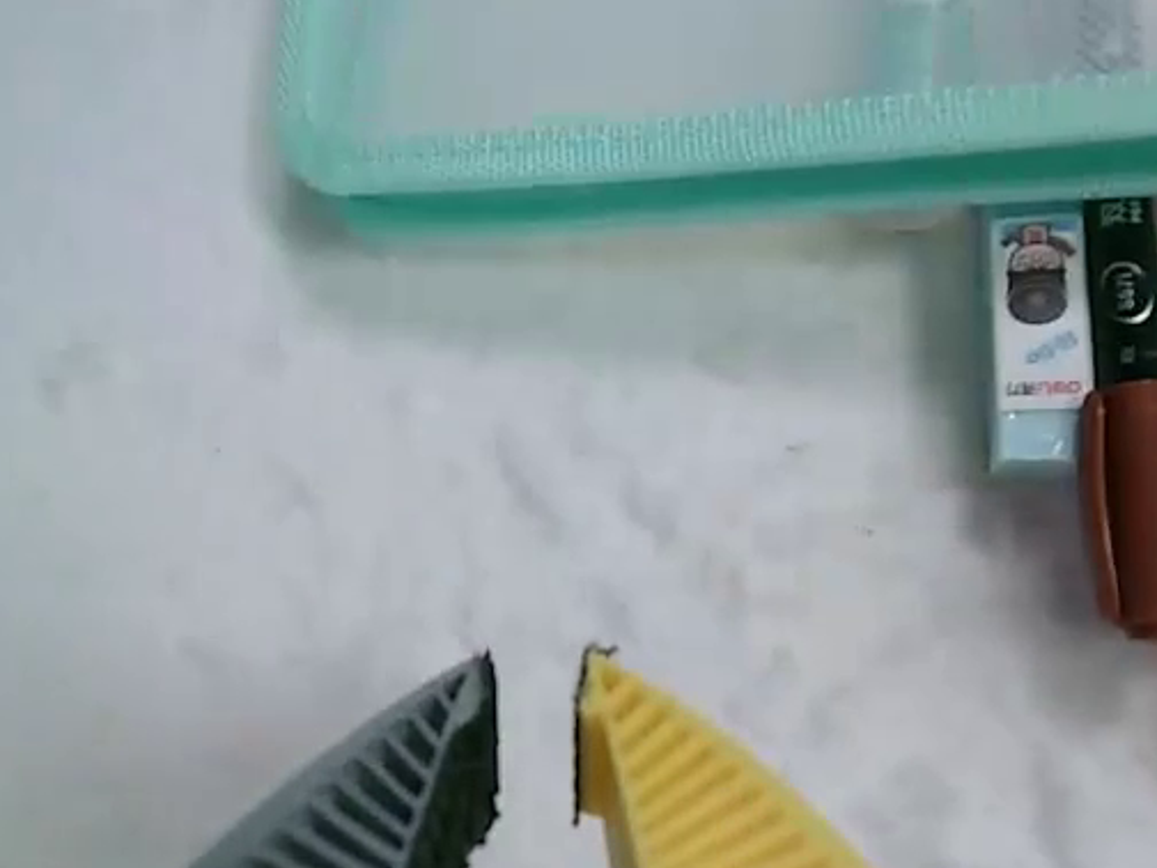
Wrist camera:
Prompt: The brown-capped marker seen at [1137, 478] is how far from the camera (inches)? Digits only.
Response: 6

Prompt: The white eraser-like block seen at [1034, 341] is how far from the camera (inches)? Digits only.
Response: 7

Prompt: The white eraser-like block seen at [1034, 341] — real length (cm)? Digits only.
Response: 5

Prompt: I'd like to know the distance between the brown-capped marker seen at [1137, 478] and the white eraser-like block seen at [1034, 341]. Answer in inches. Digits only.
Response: 1

